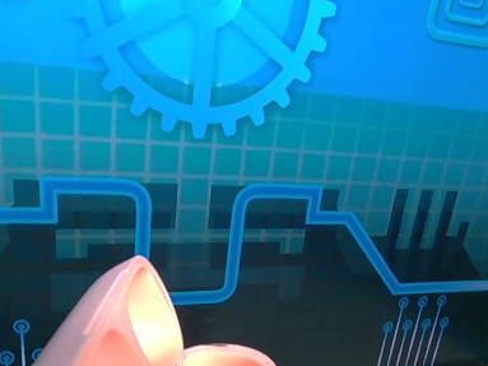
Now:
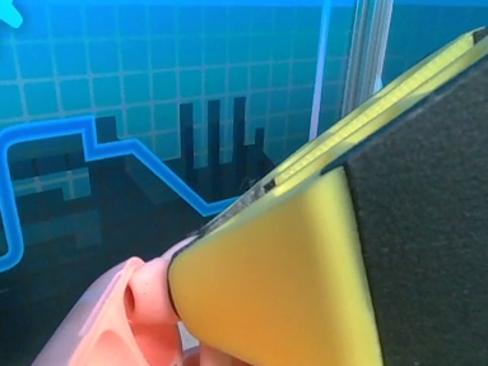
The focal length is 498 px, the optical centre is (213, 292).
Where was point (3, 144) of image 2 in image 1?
[246, 197]
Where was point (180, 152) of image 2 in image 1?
[386, 231]
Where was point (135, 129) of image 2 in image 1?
[353, 204]
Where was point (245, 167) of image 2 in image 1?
[442, 257]
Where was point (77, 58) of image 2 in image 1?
[322, 137]
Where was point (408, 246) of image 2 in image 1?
out of view
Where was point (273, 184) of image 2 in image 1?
moved
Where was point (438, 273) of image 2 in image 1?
out of view
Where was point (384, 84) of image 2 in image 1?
out of view
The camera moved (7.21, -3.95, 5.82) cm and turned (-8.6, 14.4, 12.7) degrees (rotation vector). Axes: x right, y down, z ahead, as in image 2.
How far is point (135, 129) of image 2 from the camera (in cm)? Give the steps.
Match in image 1: (353, 204)
Lens distortion: small
With the camera's turn undone = (353, 204) rotated by (8.6, -14.4, -12.7) degrees = (197, 113)
Shift in x = 197 − 135 = 62 px
Pixels from centre = 197 − 213 = -16 px
Depth = (focal length × move right − pixels from centre × move ahead) / shift = (498 × 7.21 − (-16) × 5.82) / 62 = (3590.58 − (-93.12)) / 62 = 3683.7 / 62 = 59.4 cm
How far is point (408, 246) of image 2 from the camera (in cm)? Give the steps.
Match in image 1: out of view, so can't triangulate
Estimated depth ≈ 5.7 cm
